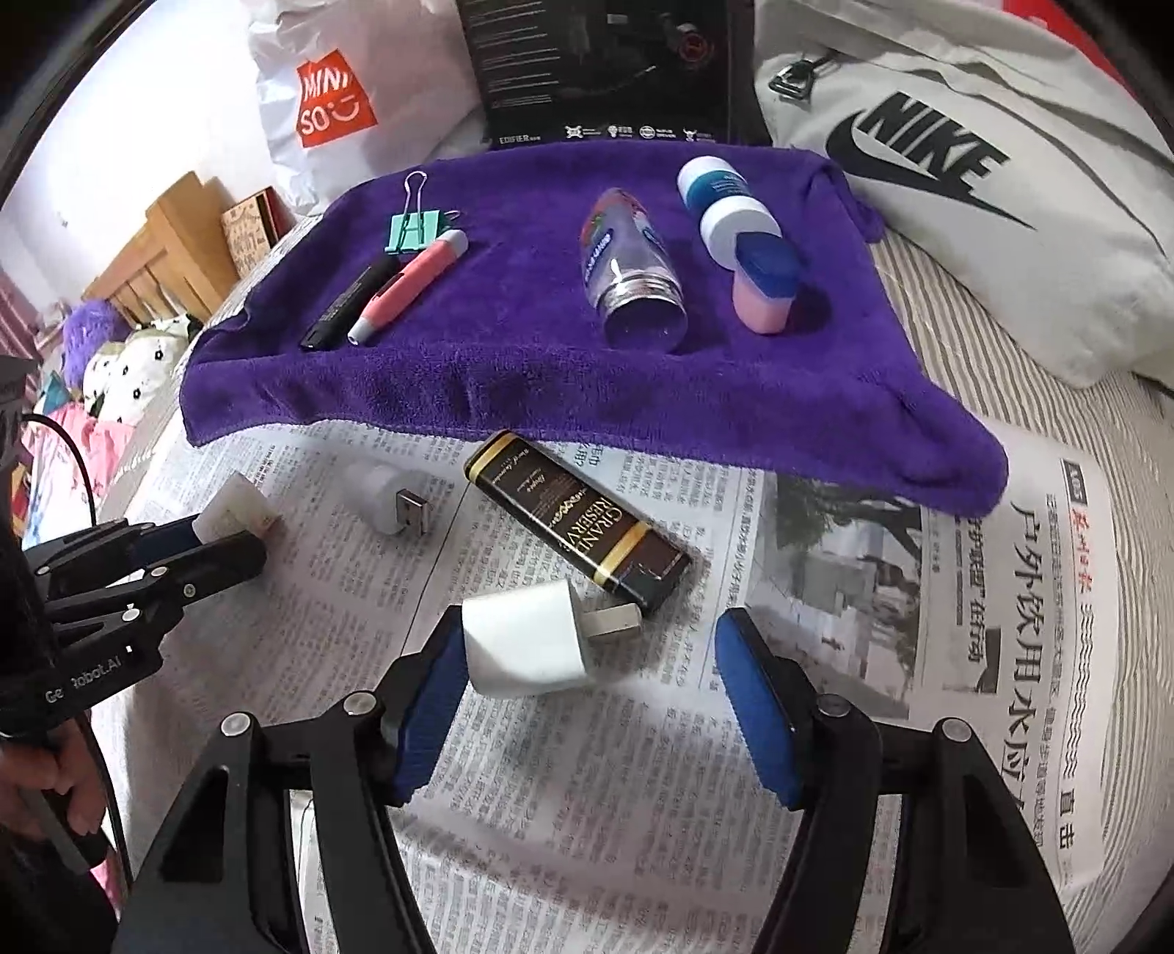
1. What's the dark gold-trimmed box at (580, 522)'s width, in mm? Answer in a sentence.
From the image, the width of the dark gold-trimmed box at (580, 522) is estimated at 23 mm.
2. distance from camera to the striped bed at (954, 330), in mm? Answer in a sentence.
The z-distance from the camera to the striped bed at (954, 330) is 167 mm.
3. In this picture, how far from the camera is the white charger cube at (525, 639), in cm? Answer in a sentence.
Measured from the camera, the white charger cube at (525, 639) is 10.3 cm away.
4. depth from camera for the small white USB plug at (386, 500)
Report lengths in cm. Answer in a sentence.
Measured from the camera, the small white USB plug at (386, 500) is 13.5 cm away.
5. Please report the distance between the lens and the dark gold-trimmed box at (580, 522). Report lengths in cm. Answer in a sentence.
The depth of the dark gold-trimmed box at (580, 522) is 13.2 cm.
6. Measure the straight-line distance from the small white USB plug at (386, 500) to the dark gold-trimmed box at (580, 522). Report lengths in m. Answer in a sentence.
Going straight from the small white USB plug at (386, 500) to the dark gold-trimmed box at (580, 522) covers 0.064 m.
